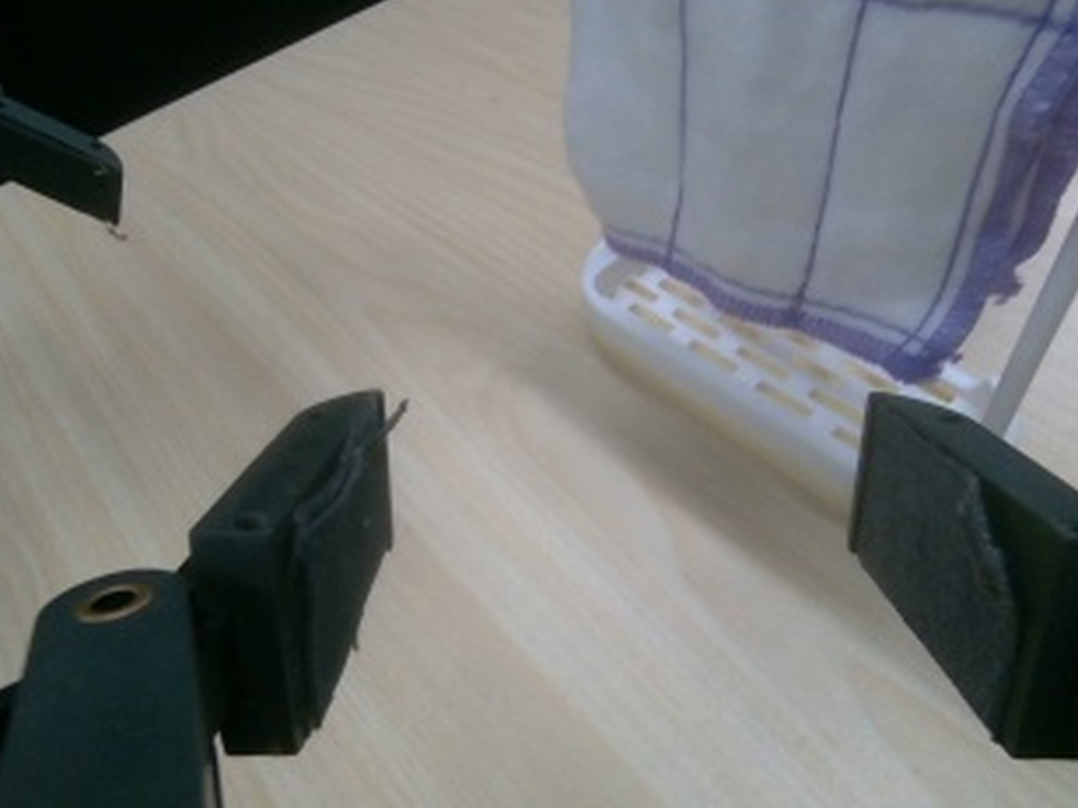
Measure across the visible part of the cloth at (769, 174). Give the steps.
Physical size ≈ 12.6 cm
Opposite edges: (575, 174), (1072, 174)
Size in the image = 1072 - 575 = 497 px
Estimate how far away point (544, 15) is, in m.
0.51
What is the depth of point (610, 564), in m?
0.25
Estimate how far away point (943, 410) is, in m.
0.09
